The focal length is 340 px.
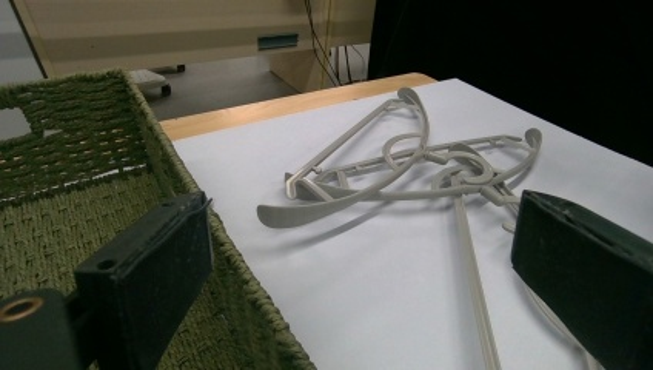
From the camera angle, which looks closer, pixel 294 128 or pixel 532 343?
pixel 532 343

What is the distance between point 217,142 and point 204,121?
0.095 metres

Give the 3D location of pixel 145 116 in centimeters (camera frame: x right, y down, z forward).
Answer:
(-14.1, -5.3, 25.8)

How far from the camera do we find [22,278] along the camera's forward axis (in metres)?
0.257

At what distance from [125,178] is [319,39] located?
5.049 ft

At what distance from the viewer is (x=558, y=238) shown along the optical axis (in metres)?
0.077

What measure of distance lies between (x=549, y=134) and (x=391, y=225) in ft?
1.290

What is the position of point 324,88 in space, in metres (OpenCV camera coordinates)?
(-0.016, -0.528, 1.832)

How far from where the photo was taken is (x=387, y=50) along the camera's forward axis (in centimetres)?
147.3

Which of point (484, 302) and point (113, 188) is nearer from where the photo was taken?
point (484, 302)

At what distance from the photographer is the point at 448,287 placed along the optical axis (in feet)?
0.991

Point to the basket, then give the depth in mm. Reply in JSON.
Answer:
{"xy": [154, 131], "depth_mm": 241}

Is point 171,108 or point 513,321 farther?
point 171,108

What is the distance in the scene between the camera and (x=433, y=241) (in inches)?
13.54

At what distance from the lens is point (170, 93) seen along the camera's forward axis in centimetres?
179.6

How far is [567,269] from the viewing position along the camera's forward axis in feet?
0.247

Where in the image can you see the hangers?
(401, 165)

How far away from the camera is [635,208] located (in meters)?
0.422

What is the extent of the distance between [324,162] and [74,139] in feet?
0.879
